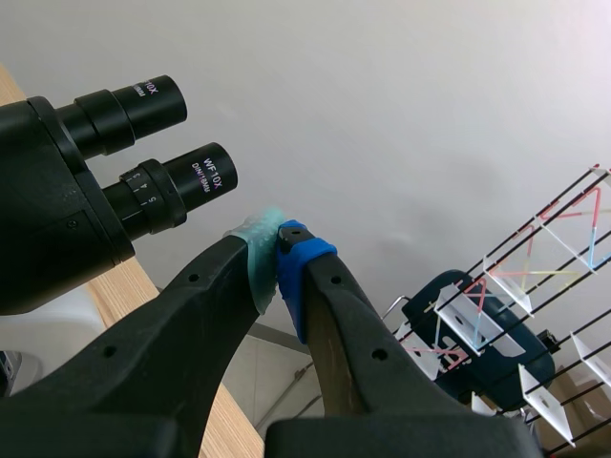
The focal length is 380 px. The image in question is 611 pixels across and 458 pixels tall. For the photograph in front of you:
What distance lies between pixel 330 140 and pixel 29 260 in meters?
0.961

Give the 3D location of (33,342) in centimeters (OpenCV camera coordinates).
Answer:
(-15.1, 6.3, 20.0)

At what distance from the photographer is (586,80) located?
0.975m

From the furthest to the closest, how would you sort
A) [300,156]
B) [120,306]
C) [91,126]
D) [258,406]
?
[258,406] > [300,156] > [120,306] > [91,126]

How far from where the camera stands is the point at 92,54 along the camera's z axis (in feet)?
3.012

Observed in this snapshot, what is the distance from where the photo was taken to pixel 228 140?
3.460 feet

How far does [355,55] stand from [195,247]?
78.8cm

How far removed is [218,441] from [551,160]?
115.4cm

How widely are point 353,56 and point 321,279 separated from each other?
0.956 metres

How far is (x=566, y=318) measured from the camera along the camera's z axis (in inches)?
55.91

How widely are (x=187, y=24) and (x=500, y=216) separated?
1.074 m

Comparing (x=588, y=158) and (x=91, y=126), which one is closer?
(x=91, y=126)

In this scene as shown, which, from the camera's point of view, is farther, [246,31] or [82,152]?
[246,31]

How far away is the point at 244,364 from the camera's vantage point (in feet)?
5.101

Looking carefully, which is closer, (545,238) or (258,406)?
(545,238)

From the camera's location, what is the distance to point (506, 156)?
1.095m

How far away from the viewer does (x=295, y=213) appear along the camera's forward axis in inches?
47.12

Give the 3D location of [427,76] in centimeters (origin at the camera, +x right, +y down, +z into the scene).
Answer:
(29.9, -39.0, 96.2)

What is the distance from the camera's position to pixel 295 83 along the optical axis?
38.10 inches

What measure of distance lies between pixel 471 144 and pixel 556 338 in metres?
0.849

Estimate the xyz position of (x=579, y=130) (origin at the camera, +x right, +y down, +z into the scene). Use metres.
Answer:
(0.763, -0.276, 1.051)

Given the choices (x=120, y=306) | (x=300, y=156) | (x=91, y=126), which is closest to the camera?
(x=91, y=126)

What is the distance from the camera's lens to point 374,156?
3.574ft
